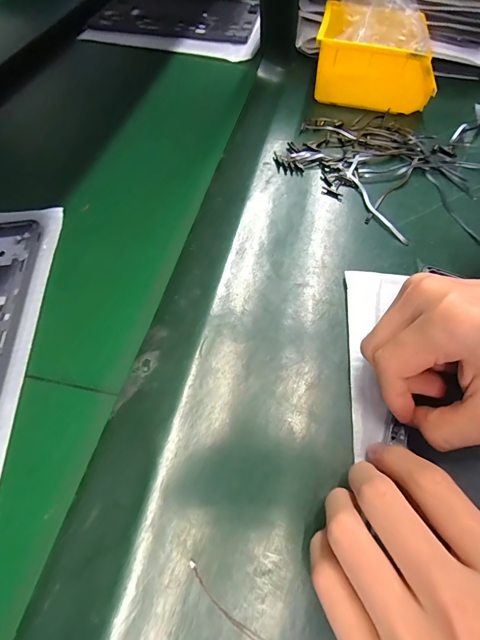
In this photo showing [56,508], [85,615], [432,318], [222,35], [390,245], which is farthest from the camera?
[222,35]

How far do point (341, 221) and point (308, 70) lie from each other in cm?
26.5

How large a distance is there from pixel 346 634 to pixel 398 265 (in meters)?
0.230

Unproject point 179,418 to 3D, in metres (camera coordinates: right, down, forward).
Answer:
(-0.036, 0.059, 0.230)

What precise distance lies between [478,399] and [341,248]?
159mm

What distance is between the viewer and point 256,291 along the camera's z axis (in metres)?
0.270

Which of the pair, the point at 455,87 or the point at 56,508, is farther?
the point at 455,87

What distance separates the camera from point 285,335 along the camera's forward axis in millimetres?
255

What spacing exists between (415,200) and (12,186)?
0.746 metres

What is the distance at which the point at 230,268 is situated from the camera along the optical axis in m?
0.277

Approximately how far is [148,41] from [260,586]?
634 millimetres

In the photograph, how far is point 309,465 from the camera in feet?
0.721

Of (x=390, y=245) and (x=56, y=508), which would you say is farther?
(x=390, y=245)

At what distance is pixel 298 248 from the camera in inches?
11.47

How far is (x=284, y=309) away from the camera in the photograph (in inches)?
10.39

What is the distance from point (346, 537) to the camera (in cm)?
15.8

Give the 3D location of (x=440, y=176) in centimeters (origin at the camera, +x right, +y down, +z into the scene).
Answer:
(20.8, -14.9, 31.9)

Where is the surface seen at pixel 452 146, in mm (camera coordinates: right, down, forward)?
(235, -191, 334)

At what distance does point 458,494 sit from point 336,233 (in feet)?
0.690

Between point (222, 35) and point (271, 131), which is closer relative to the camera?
point (271, 131)

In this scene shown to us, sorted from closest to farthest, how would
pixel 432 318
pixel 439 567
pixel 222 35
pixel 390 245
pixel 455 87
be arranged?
pixel 439 567, pixel 432 318, pixel 390 245, pixel 455 87, pixel 222 35

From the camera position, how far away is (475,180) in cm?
31.8

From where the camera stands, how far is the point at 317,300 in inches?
10.48
